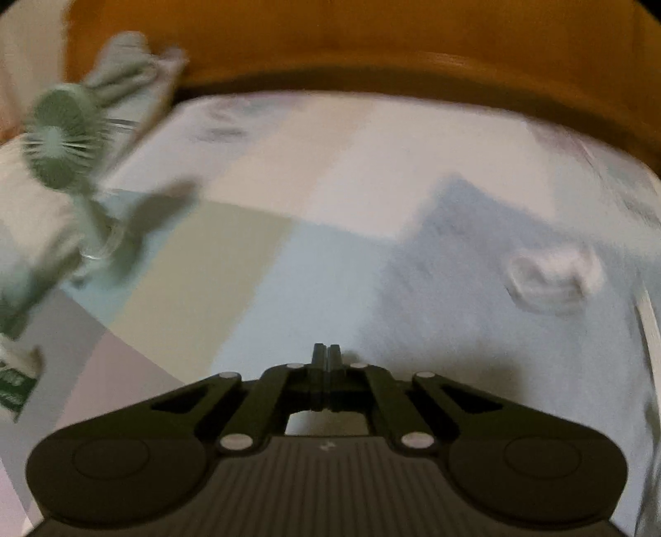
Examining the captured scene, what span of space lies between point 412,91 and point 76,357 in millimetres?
547

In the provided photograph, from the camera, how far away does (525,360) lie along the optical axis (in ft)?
0.492

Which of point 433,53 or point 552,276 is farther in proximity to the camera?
point 433,53

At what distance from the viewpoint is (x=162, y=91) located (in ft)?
1.590

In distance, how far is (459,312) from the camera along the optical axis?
0.177m

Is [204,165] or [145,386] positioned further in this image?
[204,165]

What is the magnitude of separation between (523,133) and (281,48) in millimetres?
414

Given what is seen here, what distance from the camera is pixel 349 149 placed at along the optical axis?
1.075 ft

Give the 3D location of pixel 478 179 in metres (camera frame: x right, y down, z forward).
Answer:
(0.150, -0.098, 0.270)

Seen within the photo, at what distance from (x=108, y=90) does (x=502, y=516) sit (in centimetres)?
75.4

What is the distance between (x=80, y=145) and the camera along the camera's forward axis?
0.176 meters

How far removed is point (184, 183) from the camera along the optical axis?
34.1 cm

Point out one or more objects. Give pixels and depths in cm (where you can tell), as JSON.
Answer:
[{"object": "small box", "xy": [17, 384]}, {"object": "grey fabric", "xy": [475, 314], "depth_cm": 17.3}, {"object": "green desk fan", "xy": [62, 141]}]

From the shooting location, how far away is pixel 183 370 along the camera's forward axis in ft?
0.634

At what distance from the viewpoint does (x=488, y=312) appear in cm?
17.2

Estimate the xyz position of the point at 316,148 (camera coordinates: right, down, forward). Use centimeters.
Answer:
(-1.2, -15.1, 33.9)

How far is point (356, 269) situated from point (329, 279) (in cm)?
2.1

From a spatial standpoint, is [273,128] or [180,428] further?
[273,128]
